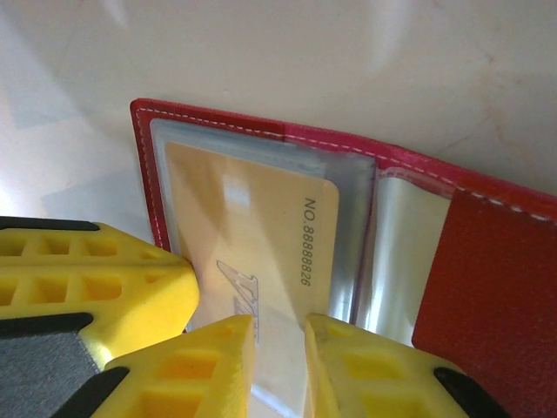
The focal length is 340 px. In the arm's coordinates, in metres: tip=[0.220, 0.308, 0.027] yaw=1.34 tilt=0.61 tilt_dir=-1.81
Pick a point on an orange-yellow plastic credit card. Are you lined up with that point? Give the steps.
Orange-yellow plastic credit card: at (248, 221)
Going straight down, the gripper lands at: (287, 324)
Error right in the picture ≈ -0.013 m
Error up in the picture ≈ 0.030 m
Picture right, in the arm's axes = (cos(yaw), sin(yaw)) = (cos(1.34), sin(1.34)) = (0.229, 0.973)
Picture up, in the arm's axes = (-sin(yaw), cos(yaw)) = (-0.973, 0.229)
Move = error right × picture right + error up × picture up = -0.013 × (0.229, 0.973) + 0.030 × (-0.973, 0.229) = (-0.032, -0.006) m
Goal = tip + move = (0.220, 0.308) + (-0.032, -0.006) = (0.188, 0.302) m
Distance to move = √((-0.032)² + (-0.006)²) = 0.033 m
Lined up (within 0.02 m)? 0.033 ≥ 0.02, so no
